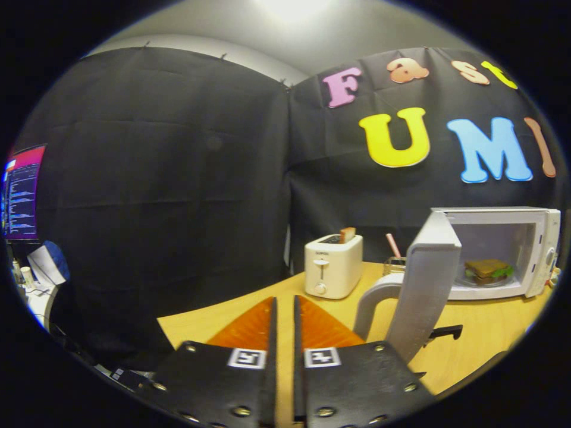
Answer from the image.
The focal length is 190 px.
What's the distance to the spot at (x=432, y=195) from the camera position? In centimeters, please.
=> 56.5 centimeters
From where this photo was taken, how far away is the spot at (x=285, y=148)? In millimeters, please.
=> 1041 millimeters
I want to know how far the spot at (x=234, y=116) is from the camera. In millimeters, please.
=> 854 millimeters
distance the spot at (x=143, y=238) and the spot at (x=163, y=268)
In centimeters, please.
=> 15.8 centimeters
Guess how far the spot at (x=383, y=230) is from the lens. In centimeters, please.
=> 71.9 centimeters
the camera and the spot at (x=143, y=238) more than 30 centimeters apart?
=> yes
